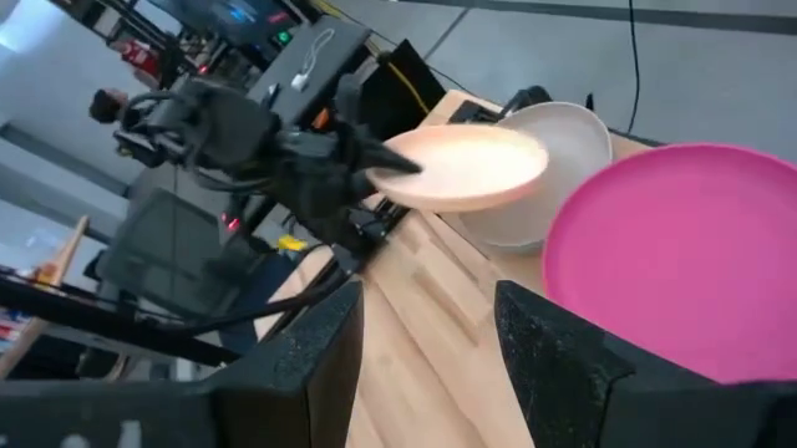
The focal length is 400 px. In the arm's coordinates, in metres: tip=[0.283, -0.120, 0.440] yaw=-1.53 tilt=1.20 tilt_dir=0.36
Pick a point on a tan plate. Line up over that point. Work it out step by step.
Tan plate: at (482, 161)
Spot straight below the gripper: below the image
Error right in the image ~ -0.059 m
Error up in the image ~ 0.304 m
Image right, in the arm's axes = (cos(yaw), sin(yaw)) = (cos(-1.53), sin(-1.53)) = (0.041, -0.999)
Image up, in the arm's axes = (-sin(yaw), cos(yaw)) = (0.999, 0.041)
Move = error right * image right + error up * image up = -0.059 * (0.041, -0.999) + 0.304 * (0.999, 0.041) = (0.301, 0.071) m
Target = tip + move = (0.283, -0.120) + (0.301, 0.071) = (0.584, -0.049) m
Length of the move = sqrt(0.301**2 + 0.071**2) = 0.309 m
Lined up to begin with (within 0.02 m)? 0.309 >= 0.02, so no
